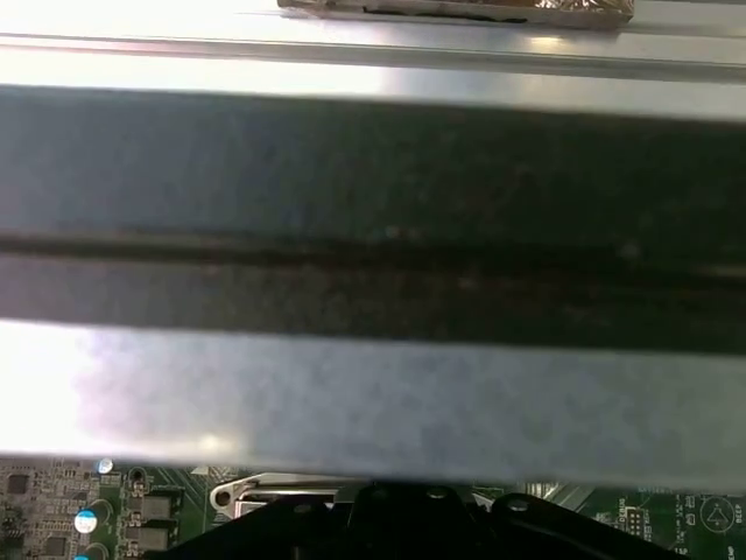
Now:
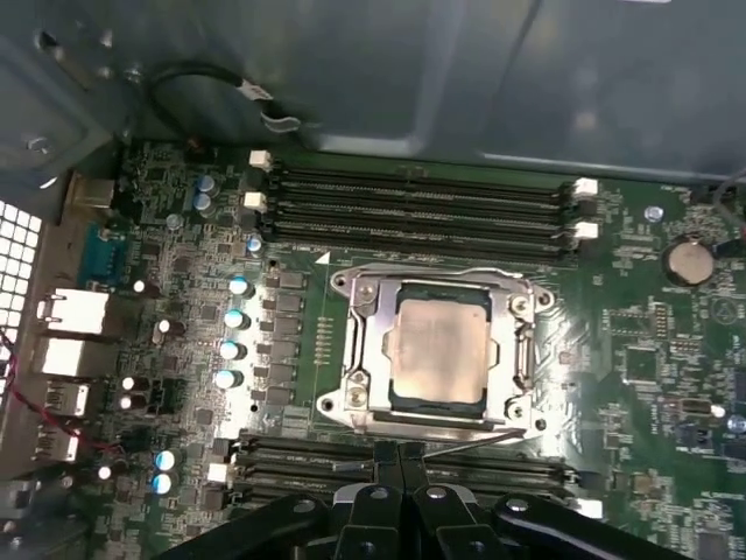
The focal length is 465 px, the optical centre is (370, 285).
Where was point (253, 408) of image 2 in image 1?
out of view
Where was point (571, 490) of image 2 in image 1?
out of view
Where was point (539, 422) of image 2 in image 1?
out of view
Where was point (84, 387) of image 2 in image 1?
out of view
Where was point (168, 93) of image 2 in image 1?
out of view
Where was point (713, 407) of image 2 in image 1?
out of view
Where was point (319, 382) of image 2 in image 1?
out of view
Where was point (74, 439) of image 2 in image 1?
out of view
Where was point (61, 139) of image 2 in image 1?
out of view
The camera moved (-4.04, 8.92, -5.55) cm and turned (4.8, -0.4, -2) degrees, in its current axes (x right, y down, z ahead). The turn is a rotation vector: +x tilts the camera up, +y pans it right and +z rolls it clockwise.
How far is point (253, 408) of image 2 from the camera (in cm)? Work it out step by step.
Same point in image 1: out of view, so can't triangulate
Depth ≈ 20.3 cm
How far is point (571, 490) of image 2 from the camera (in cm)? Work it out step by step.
Same point in image 1: out of view, so can't triangulate
Depth ≈ 19.0 cm
